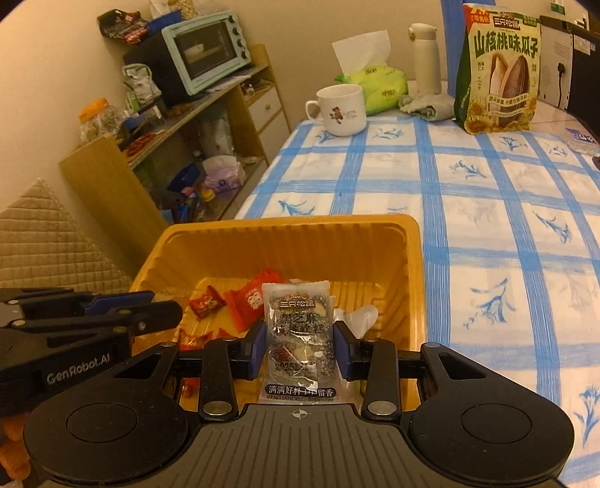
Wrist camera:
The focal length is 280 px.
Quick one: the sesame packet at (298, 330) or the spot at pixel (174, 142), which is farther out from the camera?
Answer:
the spot at pixel (174, 142)
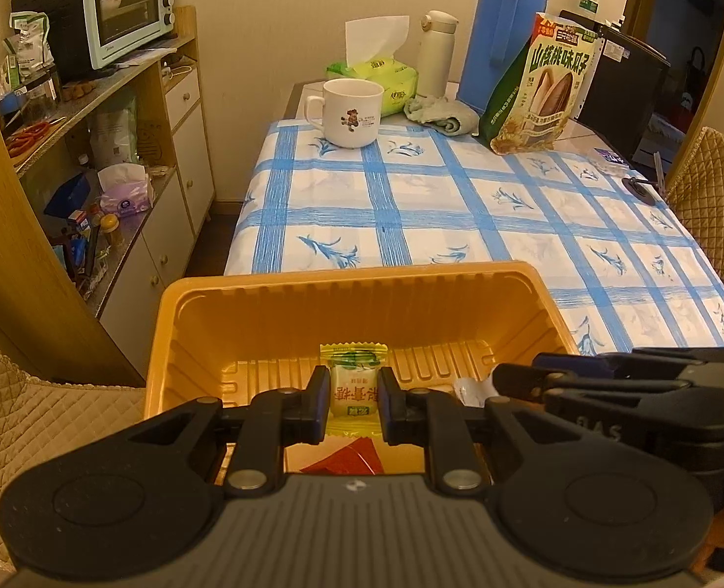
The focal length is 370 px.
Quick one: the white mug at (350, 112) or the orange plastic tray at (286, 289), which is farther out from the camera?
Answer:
the white mug
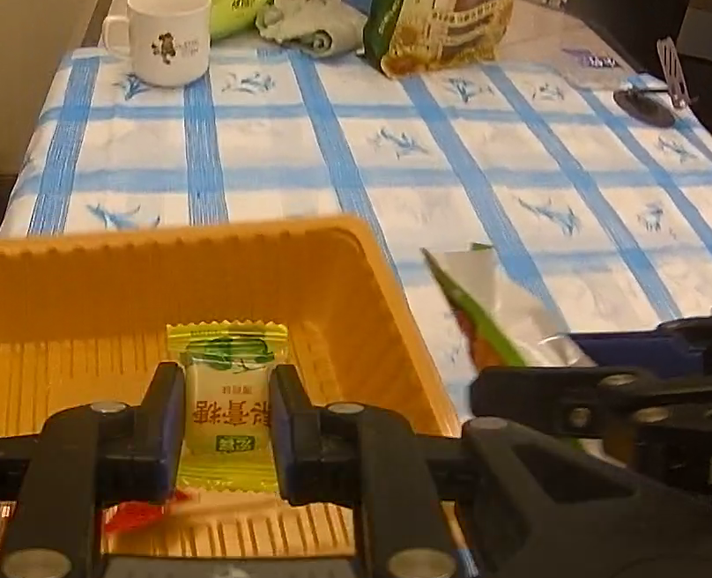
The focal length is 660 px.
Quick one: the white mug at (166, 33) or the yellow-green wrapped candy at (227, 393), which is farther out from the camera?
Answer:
the white mug
